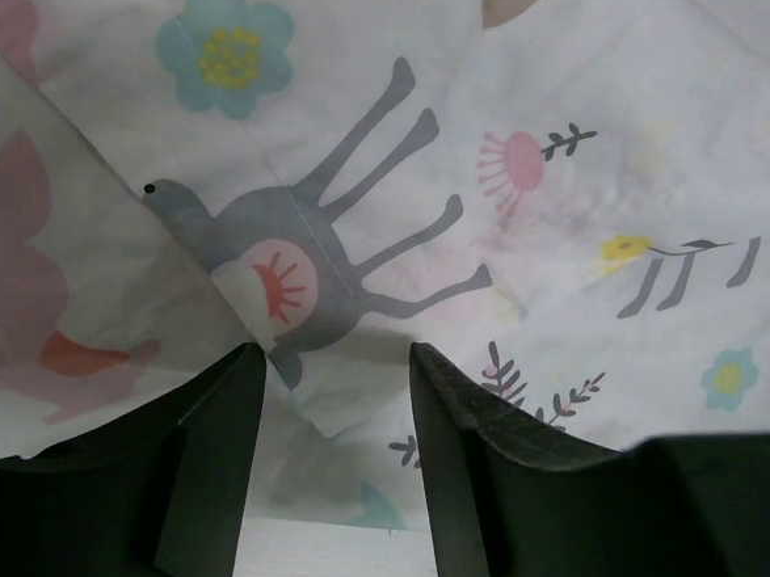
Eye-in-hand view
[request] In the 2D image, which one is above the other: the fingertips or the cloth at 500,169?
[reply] The cloth at 500,169 appears above the fingertips in the 2D image.
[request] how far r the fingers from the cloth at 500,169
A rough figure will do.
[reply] 7 cm in a straight line.
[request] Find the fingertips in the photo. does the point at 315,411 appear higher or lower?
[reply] The point at 315,411 is lower in the photo.
